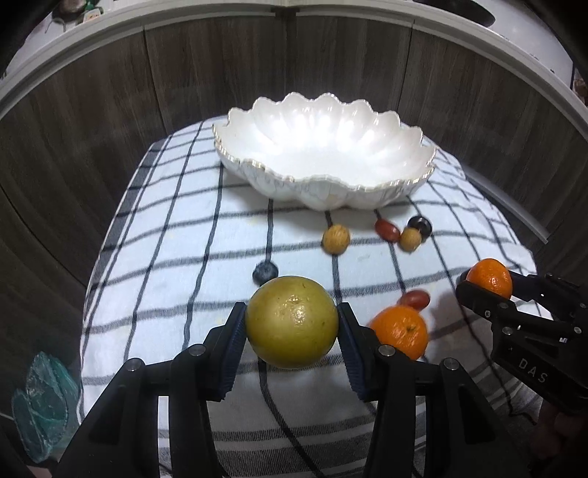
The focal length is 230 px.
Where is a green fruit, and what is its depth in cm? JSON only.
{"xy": [290, 317], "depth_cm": 9.0}
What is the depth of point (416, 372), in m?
0.062
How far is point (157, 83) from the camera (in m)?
0.323
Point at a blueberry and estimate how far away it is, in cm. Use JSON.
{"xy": [266, 271], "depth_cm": 18.3}
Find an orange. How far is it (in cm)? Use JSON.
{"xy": [399, 325], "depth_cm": 13.0}
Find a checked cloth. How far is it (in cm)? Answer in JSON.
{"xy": [190, 231], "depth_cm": 22.4}
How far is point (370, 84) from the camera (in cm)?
46.0
